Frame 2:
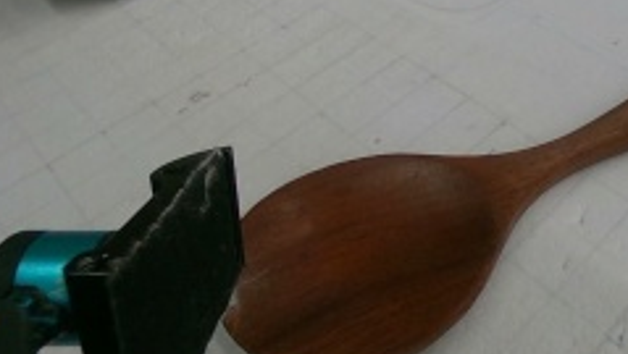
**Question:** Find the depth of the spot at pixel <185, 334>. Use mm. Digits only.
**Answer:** 84

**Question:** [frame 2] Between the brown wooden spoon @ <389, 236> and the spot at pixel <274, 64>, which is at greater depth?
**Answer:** spot at pixel <274, 64>

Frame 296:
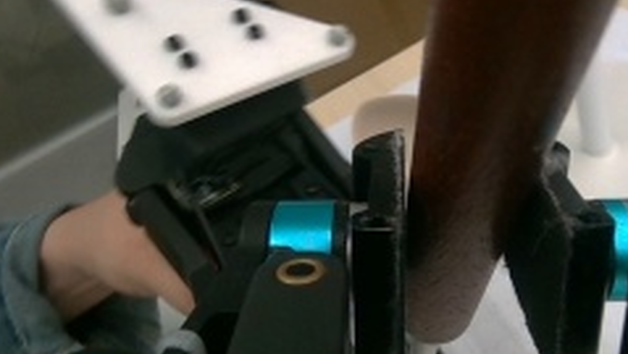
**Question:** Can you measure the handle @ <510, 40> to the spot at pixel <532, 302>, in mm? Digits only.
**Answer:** 48

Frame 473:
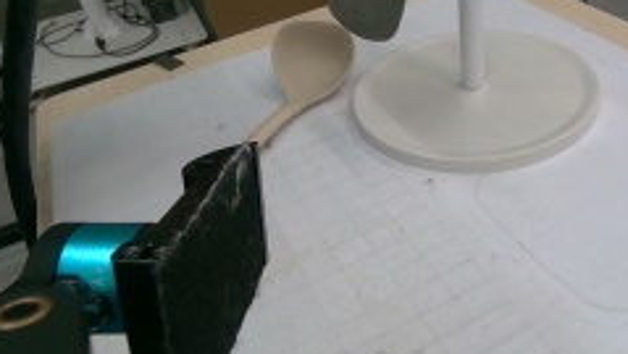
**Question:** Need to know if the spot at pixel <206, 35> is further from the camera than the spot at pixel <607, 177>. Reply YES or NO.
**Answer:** YES

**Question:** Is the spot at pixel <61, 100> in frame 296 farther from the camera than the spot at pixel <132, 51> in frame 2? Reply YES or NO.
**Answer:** YES

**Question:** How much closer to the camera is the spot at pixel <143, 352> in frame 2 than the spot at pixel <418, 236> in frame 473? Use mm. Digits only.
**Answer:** 296

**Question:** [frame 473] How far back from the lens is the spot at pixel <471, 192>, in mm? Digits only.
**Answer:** 390

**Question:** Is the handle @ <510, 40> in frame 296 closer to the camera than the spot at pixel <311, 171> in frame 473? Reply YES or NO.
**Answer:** YES

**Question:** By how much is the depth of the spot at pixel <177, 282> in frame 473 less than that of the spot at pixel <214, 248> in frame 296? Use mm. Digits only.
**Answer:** 127

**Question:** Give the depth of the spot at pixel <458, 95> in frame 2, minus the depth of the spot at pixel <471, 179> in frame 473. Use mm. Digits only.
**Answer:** -168

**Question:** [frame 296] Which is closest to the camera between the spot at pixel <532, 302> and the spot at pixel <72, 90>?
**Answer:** spot at pixel <532, 302>

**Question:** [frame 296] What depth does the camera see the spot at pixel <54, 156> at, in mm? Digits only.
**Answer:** 2620

